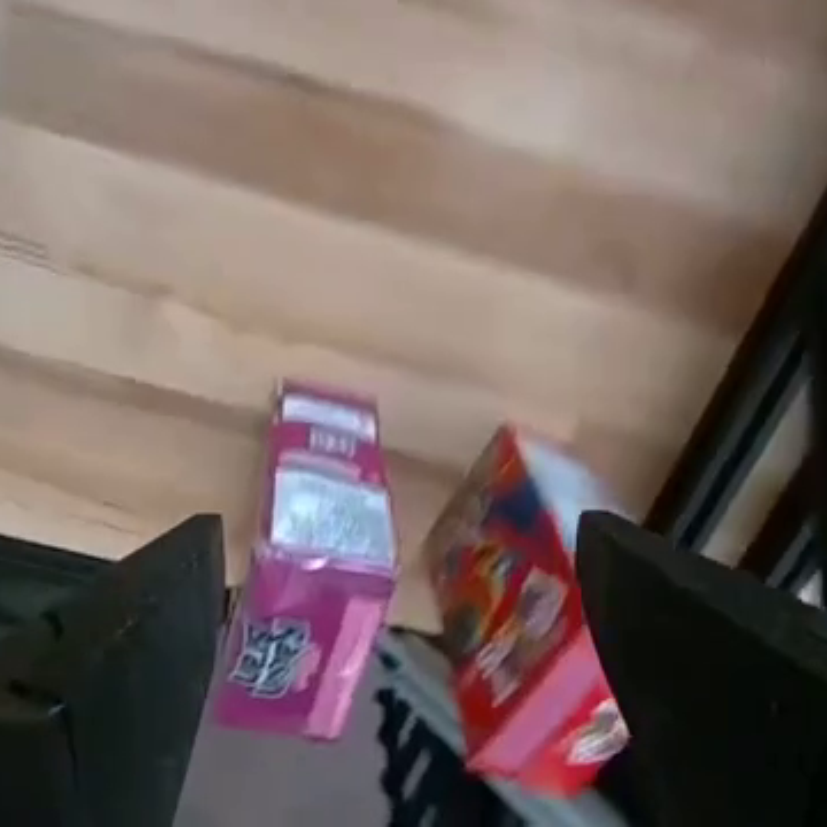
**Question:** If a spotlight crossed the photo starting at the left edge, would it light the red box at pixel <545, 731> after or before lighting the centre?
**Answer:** After.

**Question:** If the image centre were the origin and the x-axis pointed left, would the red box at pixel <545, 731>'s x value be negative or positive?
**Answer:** Negative.

